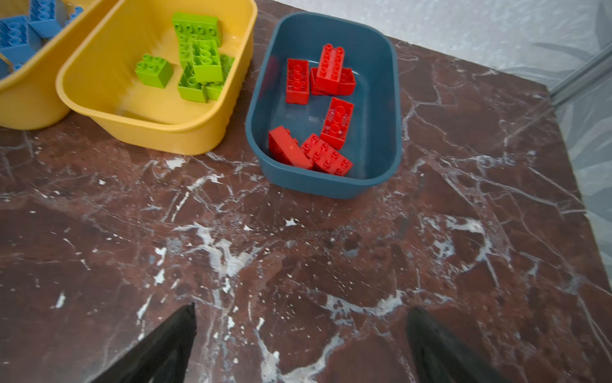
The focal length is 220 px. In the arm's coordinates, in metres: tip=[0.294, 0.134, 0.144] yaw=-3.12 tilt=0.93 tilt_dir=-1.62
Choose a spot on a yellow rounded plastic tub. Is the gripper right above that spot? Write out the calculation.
Yellow rounded plastic tub: pixel (98, 96)
Going straight down, the gripper lands at: (282, 310)
Offset right in the picture ≈ -0.221 m
Offset up in the picture ≈ 0.209 m
Picture right, in the arm's axes = (cos(yaw), sin(yaw)) = (cos(-3.12), sin(-3.12)) = (-1.000, -0.022)
Picture up, in the arm's axes = (-sin(yaw), cos(yaw)) = (0.022, -1.000)
Move = offset right × picture right + offset up × picture up = -0.221 × (-1.000, -0.022) + 0.209 × (0.022, -1.000) = (0.226, -0.204) m
Target = tip + move = (0.294, 0.134) + (0.226, -0.204) = (0.520, -0.070) m
Distance to move = √(0.226² + (-0.204)²) = 0.304 m
Lined up (within 0.02 m)? 0.304 ≥ 0.02, so no
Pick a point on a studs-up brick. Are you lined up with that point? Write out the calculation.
Studs-up brick: pixel (154, 69)
Going straight down, the gripper lands at: (282, 310)
Offset right in the picture ≈ -0.179 m
Offset up in the picture ≈ 0.267 m
Picture right, in the arm's axes = (cos(yaw), sin(yaw)) = (cos(-3.12), sin(-3.12)) = (-1.000, -0.022)
Picture up, in the arm's axes = (-sin(yaw), cos(yaw)) = (0.022, -1.000)
Move = offset right × picture right + offset up × picture up = -0.179 × (-1.000, -0.022) + 0.267 × (0.022, -1.000) = (0.185, -0.263) m
Target = tip + move = (0.294, 0.134) + (0.185, -0.263) = (0.479, -0.129) m
Distance to move = √(0.185² + (-0.263)²) = 0.322 m
Lined up (within 0.02 m)? 0.322 ≥ 0.02, so no
